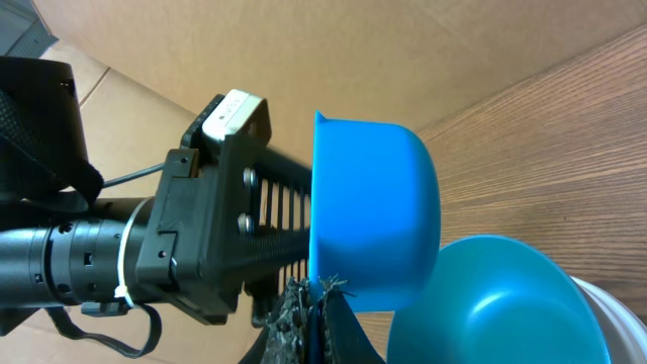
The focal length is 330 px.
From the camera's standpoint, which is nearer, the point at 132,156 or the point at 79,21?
the point at 79,21

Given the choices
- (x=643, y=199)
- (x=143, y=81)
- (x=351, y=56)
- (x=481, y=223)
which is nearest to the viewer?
(x=643, y=199)

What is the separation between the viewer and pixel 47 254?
5.88 inches

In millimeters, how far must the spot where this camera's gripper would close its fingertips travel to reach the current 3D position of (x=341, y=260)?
13

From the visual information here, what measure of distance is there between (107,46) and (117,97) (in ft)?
0.573

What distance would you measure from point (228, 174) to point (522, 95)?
415 mm

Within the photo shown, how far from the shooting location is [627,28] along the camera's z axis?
12.83 inches

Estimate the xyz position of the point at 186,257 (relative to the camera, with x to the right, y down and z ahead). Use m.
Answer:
(-0.051, 0.029, 0.123)

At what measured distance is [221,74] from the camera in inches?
25.56

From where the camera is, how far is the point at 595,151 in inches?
11.93

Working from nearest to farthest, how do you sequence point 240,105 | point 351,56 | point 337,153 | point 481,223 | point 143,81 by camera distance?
point 337,153 → point 240,105 → point 481,223 → point 351,56 → point 143,81

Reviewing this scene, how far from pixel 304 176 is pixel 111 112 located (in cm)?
89.0

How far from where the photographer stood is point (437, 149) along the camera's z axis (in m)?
0.521

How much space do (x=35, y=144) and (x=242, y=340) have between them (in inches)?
34.62

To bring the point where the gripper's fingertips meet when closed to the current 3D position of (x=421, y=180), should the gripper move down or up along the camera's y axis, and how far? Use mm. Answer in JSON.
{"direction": "up", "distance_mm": 35}

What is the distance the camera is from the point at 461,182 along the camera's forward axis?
0.440 m

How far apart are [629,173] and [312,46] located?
402mm

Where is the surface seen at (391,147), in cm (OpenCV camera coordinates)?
(2.4, -1.1, 11.0)

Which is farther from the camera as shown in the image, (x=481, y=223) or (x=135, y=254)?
(x=481, y=223)

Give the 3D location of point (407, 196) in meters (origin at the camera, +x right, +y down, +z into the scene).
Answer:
(0.027, 0.005, 0.102)

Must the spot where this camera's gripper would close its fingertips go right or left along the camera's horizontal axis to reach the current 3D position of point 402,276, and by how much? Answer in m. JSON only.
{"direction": "right", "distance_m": 0.025}

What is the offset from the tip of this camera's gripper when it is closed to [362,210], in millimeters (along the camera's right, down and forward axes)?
(13, -26, 4)

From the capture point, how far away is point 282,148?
862 millimetres

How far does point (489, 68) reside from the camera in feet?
1.384

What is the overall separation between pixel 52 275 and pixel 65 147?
0.061 meters

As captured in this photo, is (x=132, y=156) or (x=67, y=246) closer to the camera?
(x=67, y=246)

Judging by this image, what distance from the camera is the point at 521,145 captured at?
1.248 ft
